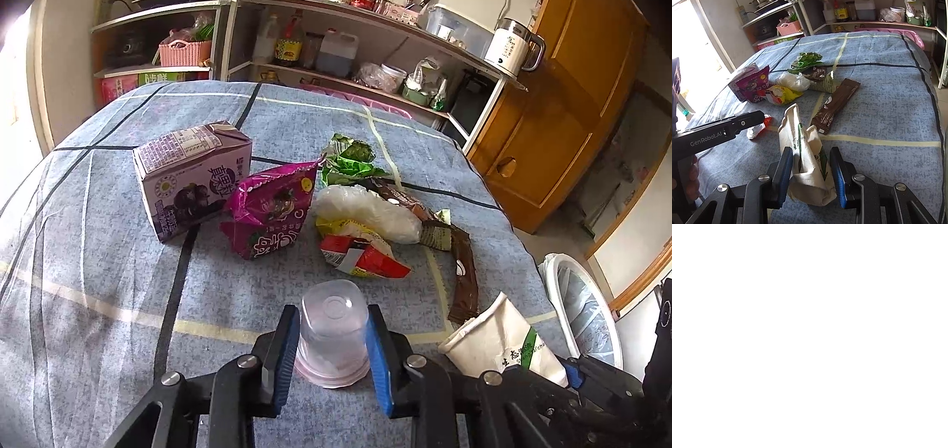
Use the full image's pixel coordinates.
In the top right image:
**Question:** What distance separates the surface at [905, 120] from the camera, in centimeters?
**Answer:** From the viewpoint of this photo, the surface at [905, 120] is 13.2 cm away.

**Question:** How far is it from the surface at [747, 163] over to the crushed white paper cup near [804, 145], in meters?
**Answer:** Measured point to point, the surface at [747, 163] and the crushed white paper cup near [804, 145] are 0.104 m apart.

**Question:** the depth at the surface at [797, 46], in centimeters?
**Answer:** Seen from the camera, the surface at [797, 46] lies at a depth of 41.2 cm.

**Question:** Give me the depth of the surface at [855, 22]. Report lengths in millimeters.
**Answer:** Looking through the camera, the surface at [855, 22] is about 949 mm away.

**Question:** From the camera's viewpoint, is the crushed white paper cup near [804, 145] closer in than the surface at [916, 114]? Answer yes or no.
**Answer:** Yes

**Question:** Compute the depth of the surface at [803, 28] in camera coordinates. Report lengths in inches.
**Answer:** From where the picture was taken, the surface at [803, 28] is about 36.7 in away.

